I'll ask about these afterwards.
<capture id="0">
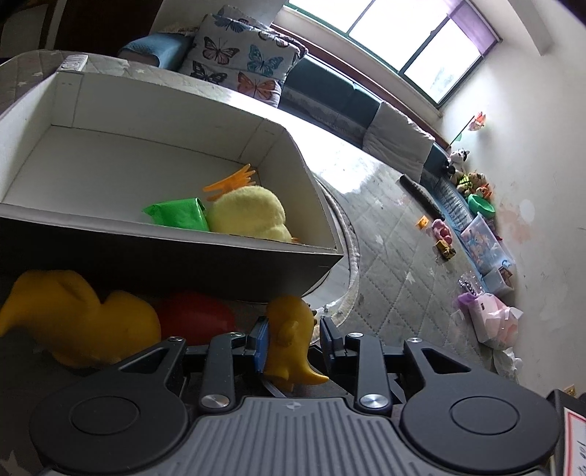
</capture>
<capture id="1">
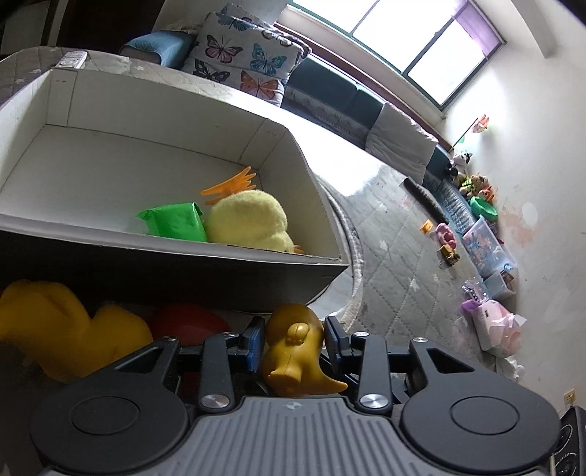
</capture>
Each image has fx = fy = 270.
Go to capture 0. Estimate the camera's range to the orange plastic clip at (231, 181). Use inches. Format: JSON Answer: {"result_in": 8.4}
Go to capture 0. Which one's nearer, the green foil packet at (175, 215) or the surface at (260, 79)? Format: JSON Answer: {"result": "green foil packet at (175, 215)"}
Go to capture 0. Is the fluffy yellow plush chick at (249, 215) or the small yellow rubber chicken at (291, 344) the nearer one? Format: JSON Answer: {"result": "small yellow rubber chicken"}
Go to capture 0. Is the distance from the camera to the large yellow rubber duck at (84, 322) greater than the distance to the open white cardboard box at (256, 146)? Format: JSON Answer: {"result": false}
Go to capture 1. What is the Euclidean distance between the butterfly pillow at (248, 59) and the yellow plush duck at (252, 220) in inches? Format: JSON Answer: {"result_in": 57.7}
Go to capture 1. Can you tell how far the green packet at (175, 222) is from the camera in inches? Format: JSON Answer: {"result_in": 6.7}
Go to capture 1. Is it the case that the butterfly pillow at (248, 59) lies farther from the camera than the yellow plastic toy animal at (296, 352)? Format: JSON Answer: {"result": true}
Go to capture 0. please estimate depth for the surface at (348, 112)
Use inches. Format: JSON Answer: {"result_in": 68.0}
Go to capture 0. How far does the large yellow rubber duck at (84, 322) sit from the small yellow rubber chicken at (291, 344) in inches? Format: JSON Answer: {"result_in": 4.6}
